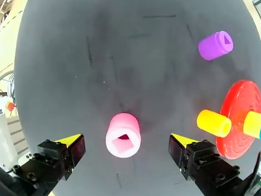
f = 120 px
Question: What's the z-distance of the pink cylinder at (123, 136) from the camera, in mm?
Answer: 110 millimetres

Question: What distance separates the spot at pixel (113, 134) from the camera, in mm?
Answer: 107 millimetres

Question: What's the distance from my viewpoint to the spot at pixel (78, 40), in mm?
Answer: 149 millimetres

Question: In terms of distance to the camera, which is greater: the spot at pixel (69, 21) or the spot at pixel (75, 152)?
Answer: the spot at pixel (69, 21)

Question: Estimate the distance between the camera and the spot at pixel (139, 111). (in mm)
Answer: 159 millimetres

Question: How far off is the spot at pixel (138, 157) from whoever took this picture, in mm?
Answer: 165 millimetres

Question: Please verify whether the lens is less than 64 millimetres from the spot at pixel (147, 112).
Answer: no

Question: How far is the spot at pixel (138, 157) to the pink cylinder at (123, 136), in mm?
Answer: 81 millimetres

